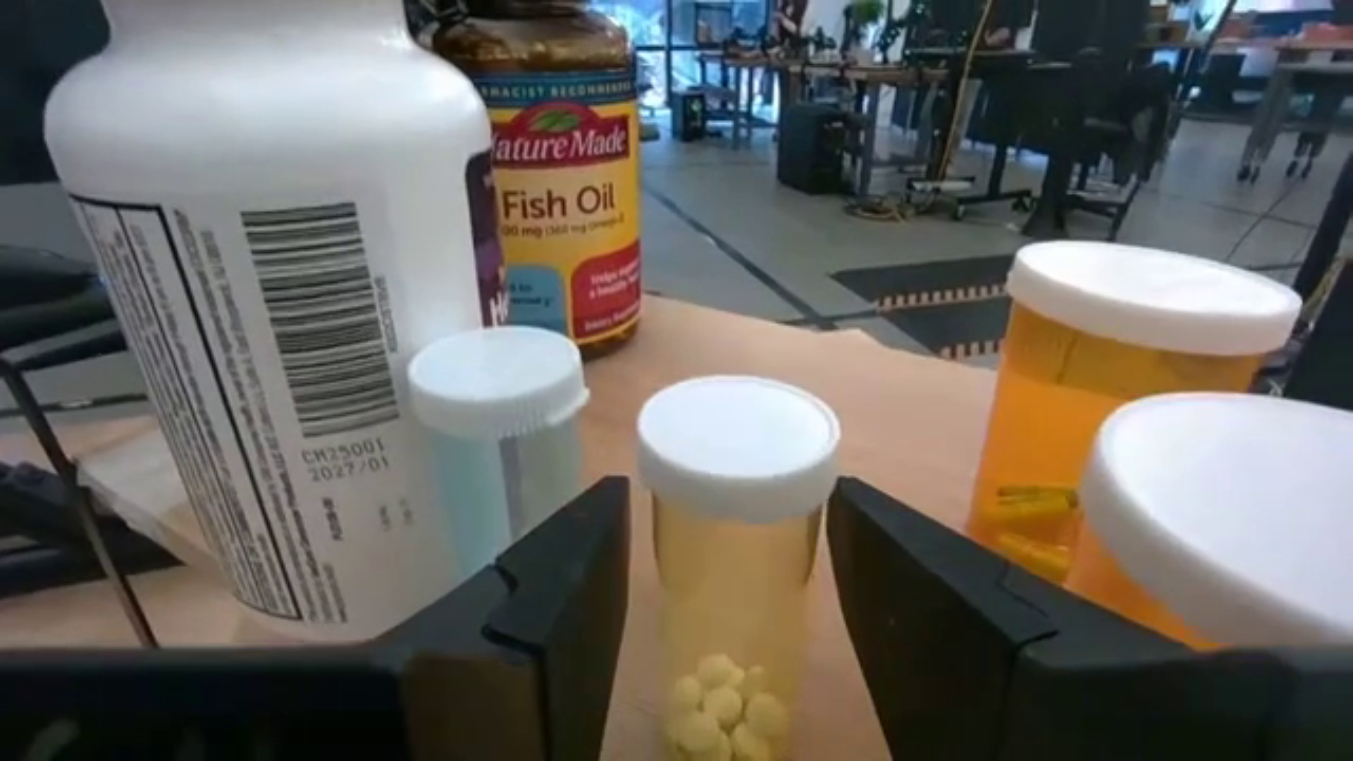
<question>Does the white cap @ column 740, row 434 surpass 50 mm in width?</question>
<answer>No</answer>
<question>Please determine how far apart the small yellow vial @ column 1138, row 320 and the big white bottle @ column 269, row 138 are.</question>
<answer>About 137 mm</answer>
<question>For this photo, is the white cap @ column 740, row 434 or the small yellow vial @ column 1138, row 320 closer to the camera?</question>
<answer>The white cap</answer>
